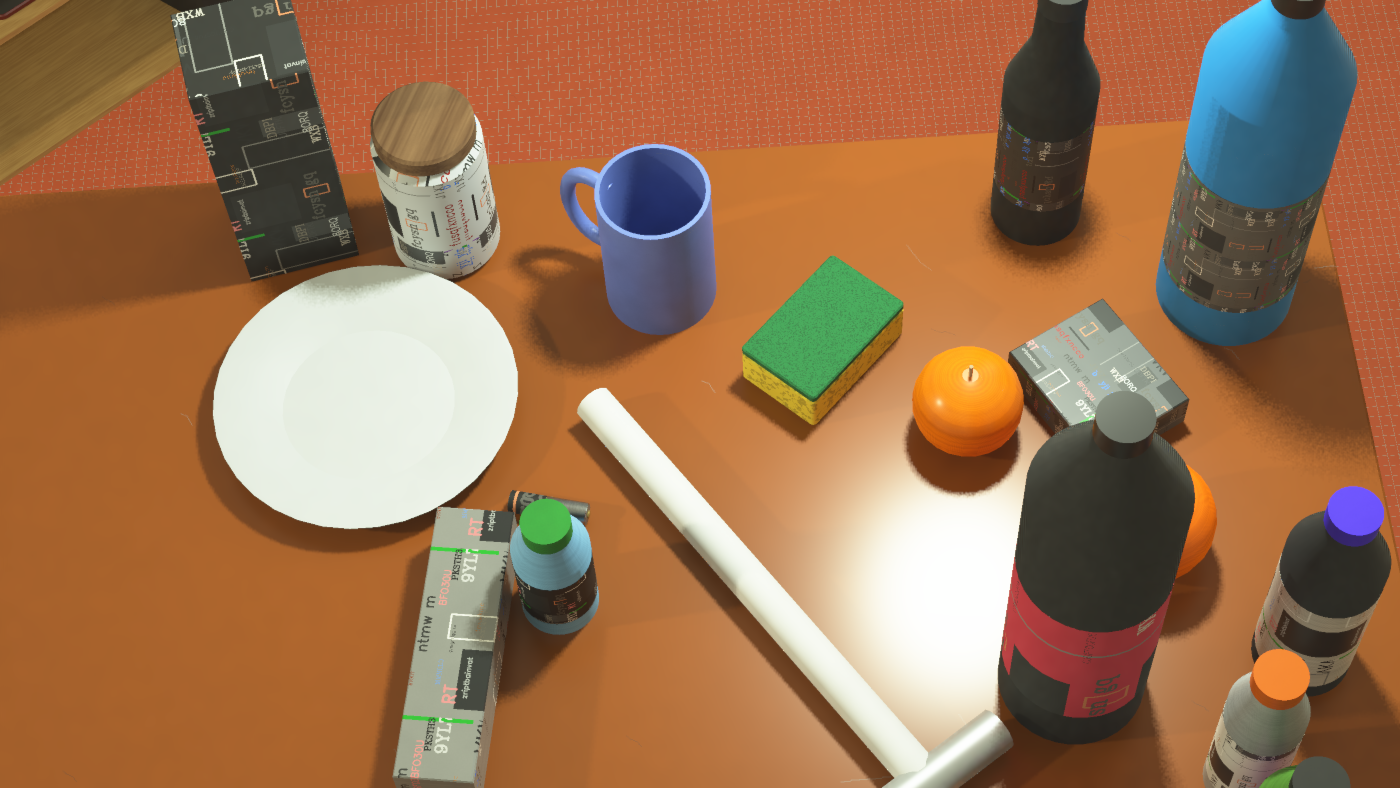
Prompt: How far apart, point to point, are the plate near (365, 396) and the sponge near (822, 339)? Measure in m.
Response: approx. 0.30 m

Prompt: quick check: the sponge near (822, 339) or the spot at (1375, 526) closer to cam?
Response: the spot at (1375, 526)

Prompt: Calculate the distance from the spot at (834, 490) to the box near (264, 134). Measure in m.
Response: approx. 0.42 m

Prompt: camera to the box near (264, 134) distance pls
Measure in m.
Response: approx. 1.56 m

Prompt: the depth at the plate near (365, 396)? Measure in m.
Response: approx. 1.63 m

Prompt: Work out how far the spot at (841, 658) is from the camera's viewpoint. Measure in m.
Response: approx. 1.51 m

